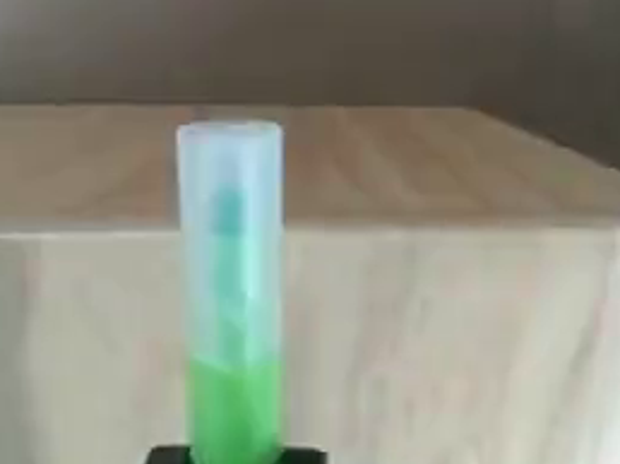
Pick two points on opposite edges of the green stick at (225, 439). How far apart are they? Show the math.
Real size ≈ 1.4 cm
Opposite edges: (188, 439), (279, 439)
Size in pixels = 279 - 188 = 91 px
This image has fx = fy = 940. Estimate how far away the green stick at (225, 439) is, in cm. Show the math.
Distance from the camera = focal length × real size / size in pixels = 940 × 1.4 / 91 = 14.5 cm
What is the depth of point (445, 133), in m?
0.336
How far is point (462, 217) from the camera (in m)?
0.201
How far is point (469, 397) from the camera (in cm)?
20.3
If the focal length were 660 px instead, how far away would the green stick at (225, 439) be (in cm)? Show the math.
Distance from the camera = focal length × real size / size in pixels = 660 × 1.4 / 91 = 10.2 cm
